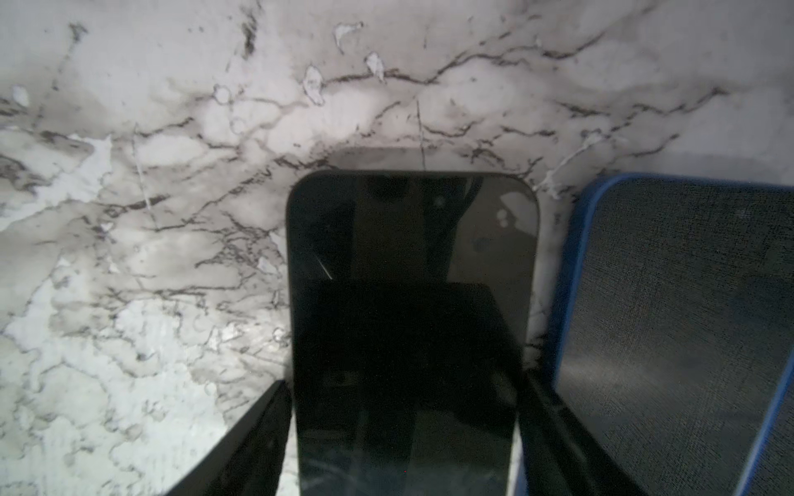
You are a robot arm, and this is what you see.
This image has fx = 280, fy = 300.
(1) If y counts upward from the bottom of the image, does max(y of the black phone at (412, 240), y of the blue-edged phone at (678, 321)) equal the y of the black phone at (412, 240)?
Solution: yes
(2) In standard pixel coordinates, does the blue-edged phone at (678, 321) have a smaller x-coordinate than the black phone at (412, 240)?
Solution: no
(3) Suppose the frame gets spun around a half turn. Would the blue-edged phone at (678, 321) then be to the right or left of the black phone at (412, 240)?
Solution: left
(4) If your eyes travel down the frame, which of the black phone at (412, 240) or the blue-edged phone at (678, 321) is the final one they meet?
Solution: the blue-edged phone
